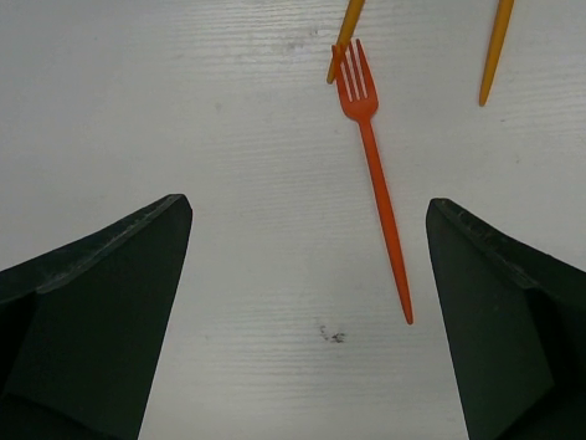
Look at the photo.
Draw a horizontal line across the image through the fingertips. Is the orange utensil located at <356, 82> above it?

Yes.

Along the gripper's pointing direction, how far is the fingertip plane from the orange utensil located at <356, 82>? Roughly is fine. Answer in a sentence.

For the fingertips to be even with the orange utensil located at <356, 82>, the arm must advance 140 millimeters.

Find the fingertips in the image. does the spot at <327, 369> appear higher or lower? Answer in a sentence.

The spot at <327, 369> is lower in the image.

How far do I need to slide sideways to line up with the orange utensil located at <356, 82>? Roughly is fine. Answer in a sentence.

Laterally, the orange utensil located at <356, 82> lies away from the gripper tips by 24 millimeters to the right.

